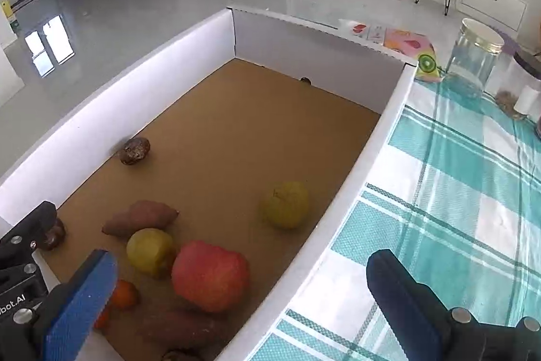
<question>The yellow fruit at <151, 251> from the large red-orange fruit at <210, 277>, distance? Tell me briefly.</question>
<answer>Roughly 7.5 centimeters in a straight line.</answer>
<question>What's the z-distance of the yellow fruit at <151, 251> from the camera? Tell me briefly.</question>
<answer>That's 25.7 centimeters.</answer>
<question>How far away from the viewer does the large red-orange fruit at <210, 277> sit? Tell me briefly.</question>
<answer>Depth: 21.1 centimeters.</answer>
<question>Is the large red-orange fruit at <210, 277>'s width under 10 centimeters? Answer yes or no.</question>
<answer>Yes.</answer>
